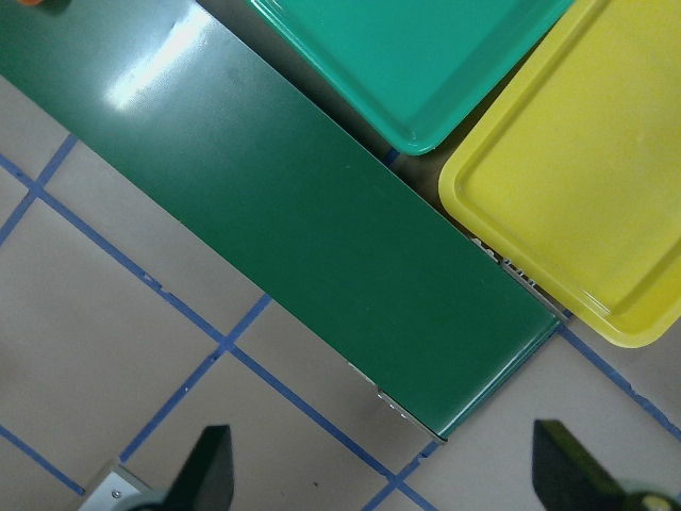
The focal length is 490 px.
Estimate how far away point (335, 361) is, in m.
0.514
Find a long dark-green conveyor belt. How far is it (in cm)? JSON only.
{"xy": [150, 80], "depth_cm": 40.4}
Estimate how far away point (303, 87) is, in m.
0.466
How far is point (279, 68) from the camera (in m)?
0.464
